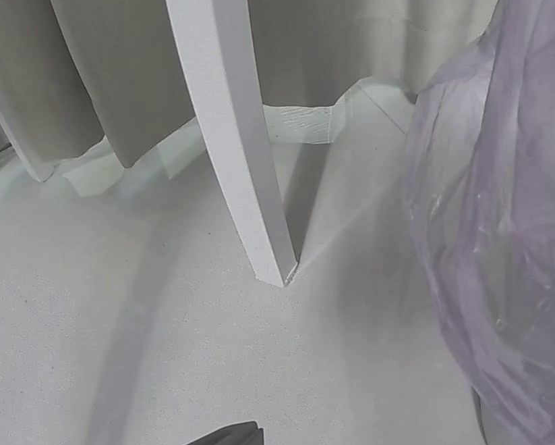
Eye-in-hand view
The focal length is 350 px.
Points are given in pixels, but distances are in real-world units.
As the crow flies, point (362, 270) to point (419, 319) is 0.06m.
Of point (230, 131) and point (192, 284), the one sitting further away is point (192, 284).
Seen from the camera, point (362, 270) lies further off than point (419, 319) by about 0.04m.
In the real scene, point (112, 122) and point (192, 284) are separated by 0.19m, point to point.
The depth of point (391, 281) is 0.27m.
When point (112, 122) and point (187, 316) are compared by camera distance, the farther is point (112, 122).
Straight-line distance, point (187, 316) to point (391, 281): 0.17m.
